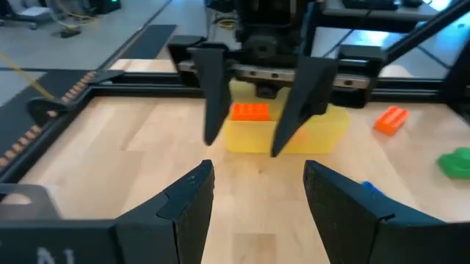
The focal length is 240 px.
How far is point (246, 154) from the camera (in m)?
0.365
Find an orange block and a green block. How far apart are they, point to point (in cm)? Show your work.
Orange block: at (391, 121), depth ≈ 40.2 cm
Green block: at (452, 161), depth ≈ 33.3 cm
Gap across the image ≈ 7.5 cm
Depth gap = 40.2 − 33.3 = 6.9 cm
Straight-line distance = √(gap across the image² + depth gap²) = √(7.5² + 6.9²) = 10.2 cm
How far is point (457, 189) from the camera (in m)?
0.319
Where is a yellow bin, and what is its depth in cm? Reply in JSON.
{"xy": [247, 134], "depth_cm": 34.1}
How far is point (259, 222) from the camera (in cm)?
28.2
